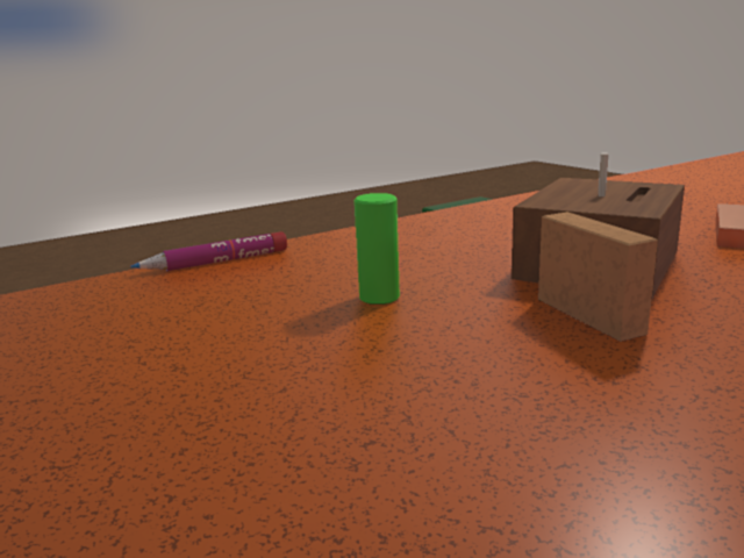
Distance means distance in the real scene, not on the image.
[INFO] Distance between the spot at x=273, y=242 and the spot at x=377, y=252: 0.14 m
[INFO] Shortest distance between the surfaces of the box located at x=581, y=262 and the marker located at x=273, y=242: 0.20 m
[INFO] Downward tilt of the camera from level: 19 deg
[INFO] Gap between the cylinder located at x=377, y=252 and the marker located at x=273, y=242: 0.11 m
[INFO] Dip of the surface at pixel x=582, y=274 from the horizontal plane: 90 deg
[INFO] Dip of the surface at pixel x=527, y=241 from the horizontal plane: 90 deg
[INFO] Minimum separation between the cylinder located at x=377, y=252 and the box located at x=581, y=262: 0.08 m
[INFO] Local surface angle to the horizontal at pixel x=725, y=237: 90 deg
